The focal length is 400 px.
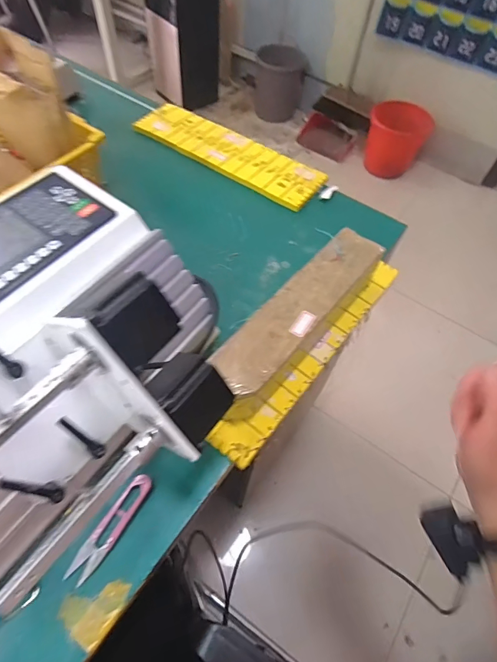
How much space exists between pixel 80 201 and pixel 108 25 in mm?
1888

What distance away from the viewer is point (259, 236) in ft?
1.947

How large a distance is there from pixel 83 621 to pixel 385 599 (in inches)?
33.86

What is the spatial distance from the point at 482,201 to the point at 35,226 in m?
1.949

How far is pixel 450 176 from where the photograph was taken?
1772mm

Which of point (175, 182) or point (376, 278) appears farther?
point (175, 182)

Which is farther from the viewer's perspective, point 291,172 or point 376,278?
point 291,172

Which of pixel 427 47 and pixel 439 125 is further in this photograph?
pixel 439 125

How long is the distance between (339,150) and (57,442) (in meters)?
1.886

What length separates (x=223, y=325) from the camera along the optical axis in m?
0.507

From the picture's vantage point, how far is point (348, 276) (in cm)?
46.8

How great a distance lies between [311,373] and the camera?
46.5cm

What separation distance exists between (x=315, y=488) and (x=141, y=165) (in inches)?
35.81

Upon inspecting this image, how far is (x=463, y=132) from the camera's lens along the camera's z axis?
1683 millimetres

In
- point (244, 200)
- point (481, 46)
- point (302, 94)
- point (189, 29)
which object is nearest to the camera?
point (244, 200)

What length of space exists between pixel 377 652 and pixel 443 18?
1.995 meters

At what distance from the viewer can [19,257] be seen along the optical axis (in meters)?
0.361

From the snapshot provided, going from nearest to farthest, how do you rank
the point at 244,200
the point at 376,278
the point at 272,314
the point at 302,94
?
the point at 272,314
the point at 376,278
the point at 244,200
the point at 302,94

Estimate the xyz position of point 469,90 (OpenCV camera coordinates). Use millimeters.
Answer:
(870, -946, 1564)

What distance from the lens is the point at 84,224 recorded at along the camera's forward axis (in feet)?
1.287

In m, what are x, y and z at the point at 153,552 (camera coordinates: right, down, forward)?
(-0.089, 0.207, 0.377)

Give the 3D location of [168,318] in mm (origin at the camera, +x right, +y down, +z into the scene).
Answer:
(-59, -9, 295)

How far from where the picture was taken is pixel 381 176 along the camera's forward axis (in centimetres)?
180.1
